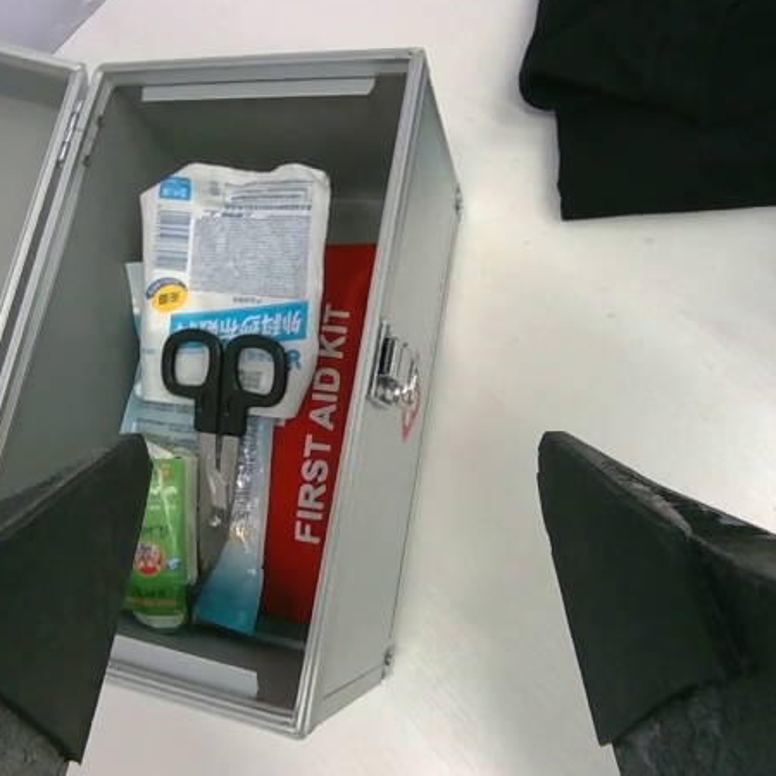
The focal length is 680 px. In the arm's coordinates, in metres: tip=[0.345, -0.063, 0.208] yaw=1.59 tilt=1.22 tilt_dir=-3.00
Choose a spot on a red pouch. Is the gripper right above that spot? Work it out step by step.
Red pouch: at (311, 438)
Going straight down, the gripper lands at: (471, 520)
Gap right in the image ≈ -0.066 m
Gap up in the image ≈ 0.036 m
Image right, in the arm's axes = (cos(yaw), sin(yaw)) = (cos(1.59), sin(1.59)) = (-0.019, 1.000)
Image up, in the arm's axes = (-sin(yaw), cos(yaw)) = (-1.000, -0.019)
Move = gap right · image right + gap up · image up = -0.066 · (-0.019, 1.000) + 0.036 · (-1.000, -0.019) = (-0.035, -0.067) m
New position = tip + move = (0.345, -0.063) + (-0.035, -0.067) = (0.310, -0.130) m
Distance to move = √((-0.035)² + (-0.067)²) = 0.076 m
Lined up (within 0.02 m)? 0.076 ≥ 0.02, so no
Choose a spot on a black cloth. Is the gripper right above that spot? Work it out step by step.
Black cloth: at (702, 87)
Going straight down, the gripper lands at: (471, 520)
Gap right in the image ≈ 0.128 m
Gap up in the image ≈ 0.194 m
Image right, in the arm's axes = (cos(yaw), sin(yaw)) = (cos(1.59), sin(1.59)) = (-0.019, 1.000)
Image up, in the arm's axes = (-sin(yaw), cos(yaw)) = (-1.000, -0.019)
Move = gap right · image right + gap up · image up = 0.128 · (-0.019, 1.000) + 0.194 · (-1.000, -0.019) = (-0.196, 0.124) m
New position = tip + move = (0.345, -0.063) + (-0.196, 0.124) = (0.149, 0.061) m
Distance to move = √((-0.196)² + 0.124²) = 0.232 m
Lined up (within 0.02 m)? 0.232 ≥ 0.02, so no
